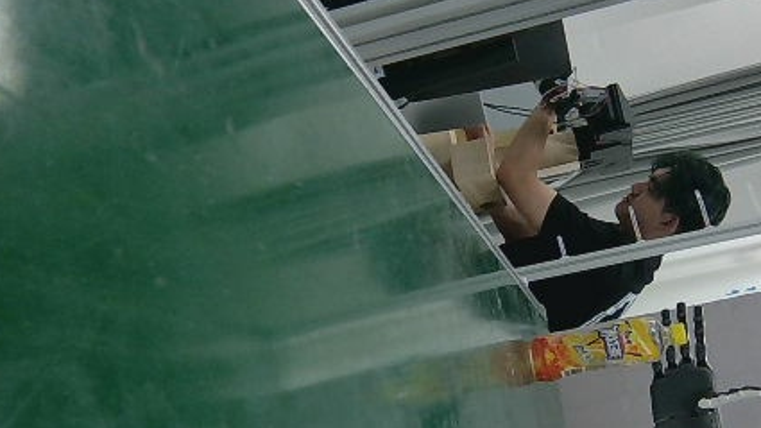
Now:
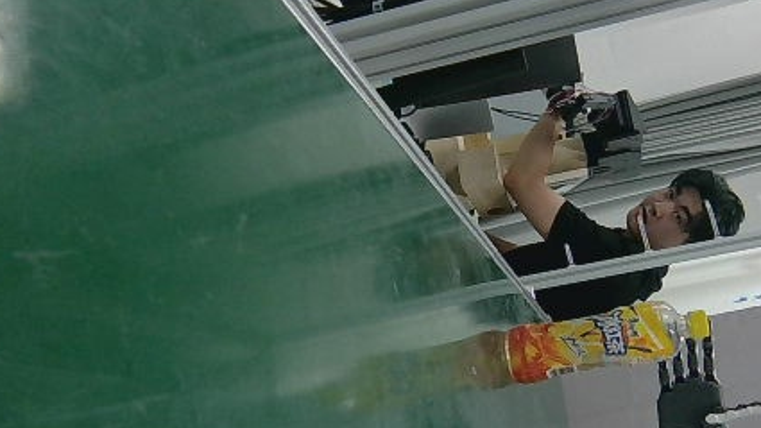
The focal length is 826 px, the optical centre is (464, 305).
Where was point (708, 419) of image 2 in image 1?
[700, 404]
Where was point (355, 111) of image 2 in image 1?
[350, 89]
